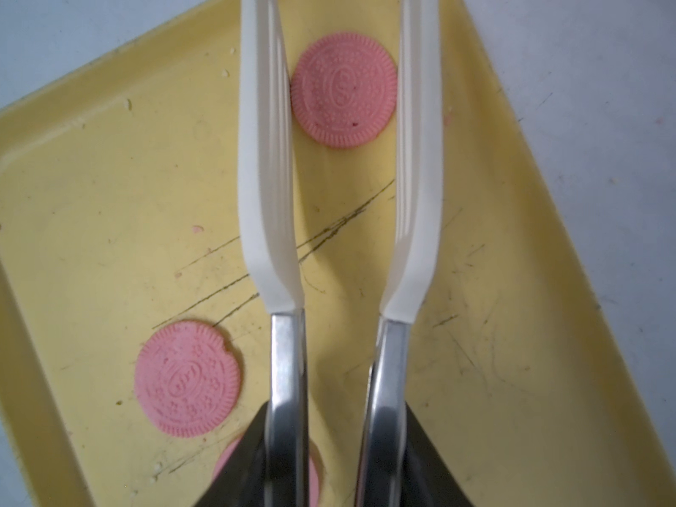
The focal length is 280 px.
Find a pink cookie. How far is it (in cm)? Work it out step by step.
Position in the image: (186, 370)
Edges: (158, 331), (213, 428)
Size in pixels = sqrt((213 - 158)**2 + (428 - 331)**2) = 112 px
True size ~ 4.3 cm
Distance = focal length * true size / size in pixels = 280 * 4.3 / 112 = 10.8 cm
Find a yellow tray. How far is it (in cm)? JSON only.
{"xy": [93, 178], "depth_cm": 12.0}
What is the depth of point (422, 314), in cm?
11.4
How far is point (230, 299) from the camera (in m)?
0.12
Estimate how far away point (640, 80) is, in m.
0.11
